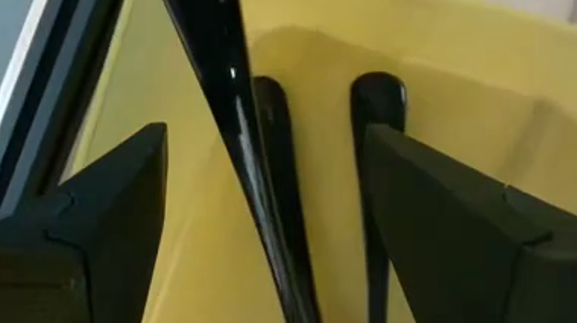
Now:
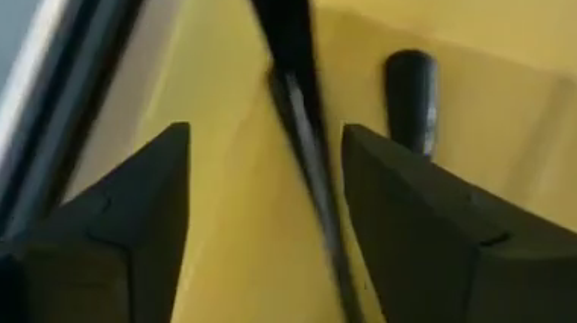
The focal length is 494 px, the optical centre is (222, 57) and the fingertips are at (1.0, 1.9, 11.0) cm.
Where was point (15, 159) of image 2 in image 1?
[2, 157]
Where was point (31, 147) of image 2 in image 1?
[16, 147]
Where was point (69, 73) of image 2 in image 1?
[49, 76]
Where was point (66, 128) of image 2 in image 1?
[50, 125]
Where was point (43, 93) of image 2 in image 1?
[24, 95]
